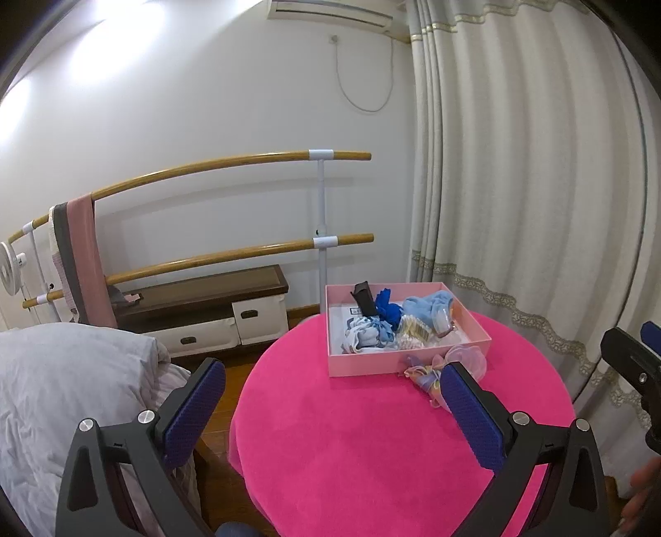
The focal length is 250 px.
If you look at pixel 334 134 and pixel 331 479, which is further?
pixel 334 134

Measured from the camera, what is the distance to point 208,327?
4.676 ft

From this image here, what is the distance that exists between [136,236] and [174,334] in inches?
28.57

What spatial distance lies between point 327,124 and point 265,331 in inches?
52.21

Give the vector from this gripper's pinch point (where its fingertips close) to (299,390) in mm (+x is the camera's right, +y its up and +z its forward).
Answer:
(-44, -128, 241)

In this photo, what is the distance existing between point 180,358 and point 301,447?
4.972ft

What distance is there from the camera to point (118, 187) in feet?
3.561

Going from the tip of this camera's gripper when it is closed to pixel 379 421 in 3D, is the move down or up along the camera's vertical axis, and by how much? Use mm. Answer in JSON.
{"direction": "down", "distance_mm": 150}

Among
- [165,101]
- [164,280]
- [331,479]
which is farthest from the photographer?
[164,280]

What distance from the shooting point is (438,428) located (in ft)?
0.921

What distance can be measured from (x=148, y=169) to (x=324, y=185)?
1.166m

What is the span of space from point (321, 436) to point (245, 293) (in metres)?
1.206

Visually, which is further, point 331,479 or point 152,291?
point 152,291

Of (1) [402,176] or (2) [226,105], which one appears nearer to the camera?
(2) [226,105]

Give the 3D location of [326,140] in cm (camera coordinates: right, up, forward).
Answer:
(-0.9, 87.9, 146.5)

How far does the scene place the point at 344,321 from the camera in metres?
0.543

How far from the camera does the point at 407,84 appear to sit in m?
1.375

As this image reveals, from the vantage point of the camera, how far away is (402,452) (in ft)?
0.852

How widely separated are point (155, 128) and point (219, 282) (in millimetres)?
1103

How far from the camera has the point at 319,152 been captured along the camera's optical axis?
4.120 feet

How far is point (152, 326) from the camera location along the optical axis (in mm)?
1324

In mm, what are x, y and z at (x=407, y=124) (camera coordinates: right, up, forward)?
(538, 1081, 1505)

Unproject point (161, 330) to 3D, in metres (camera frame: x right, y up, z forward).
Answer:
(-1.010, -0.293, 1.338)

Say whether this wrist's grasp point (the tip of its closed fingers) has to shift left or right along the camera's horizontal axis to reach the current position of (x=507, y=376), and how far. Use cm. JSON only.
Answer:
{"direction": "right", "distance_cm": 29.2}

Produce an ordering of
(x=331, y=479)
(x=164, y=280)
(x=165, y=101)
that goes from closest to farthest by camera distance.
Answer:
(x=331, y=479) < (x=165, y=101) < (x=164, y=280)

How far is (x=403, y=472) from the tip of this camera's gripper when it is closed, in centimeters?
22.6

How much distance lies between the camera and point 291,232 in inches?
65.88
